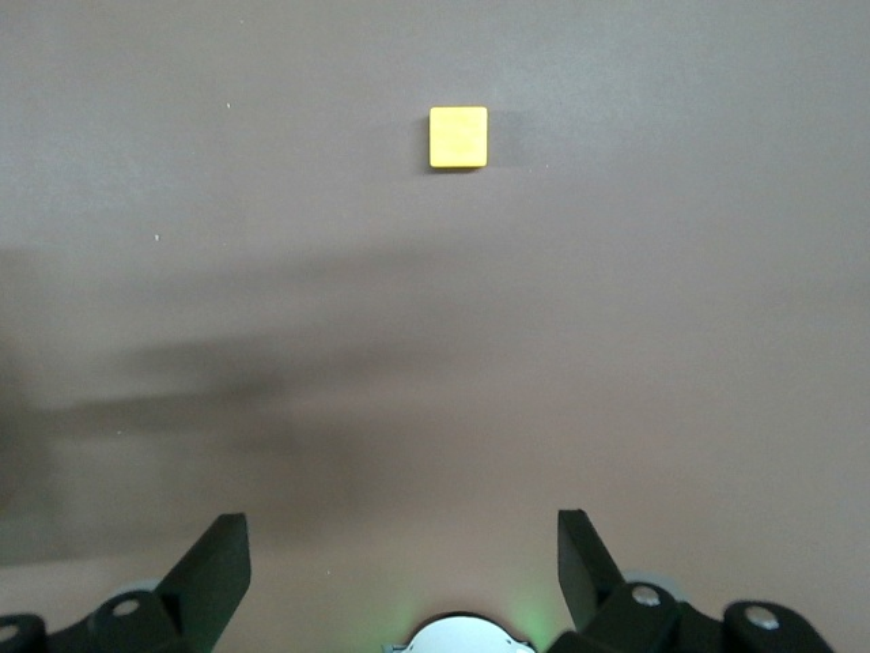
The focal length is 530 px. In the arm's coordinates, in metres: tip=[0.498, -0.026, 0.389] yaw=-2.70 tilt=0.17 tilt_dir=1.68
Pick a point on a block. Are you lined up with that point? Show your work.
Block: at (460, 135)
Going straight down, the gripper lands at: (445, 279)
Offset right in the picture ~ 0.015 m
Offset up in the picture ~ 0.138 m
Picture right, in the arm's axes = (cos(yaw), sin(yaw)) = (cos(-2.70), sin(-2.70)) = (-0.904, -0.427)
Picture up, in the arm's axes = (-sin(yaw), cos(yaw)) = (0.427, -0.904)
Move = offset right * picture right + offset up * picture up = 0.015 * (-0.904, -0.427) + 0.138 * (0.427, -0.904) = (0.045, -0.131) m
Goal = tip + move = (0.498, -0.026) + (0.045, -0.131) = (0.543, -0.157) m
Distance to move = sqrt(0.045**2 + (-0.131)**2) = 0.139 m
Lined up (within 0.02 m)? 0.139 >= 0.02, so no
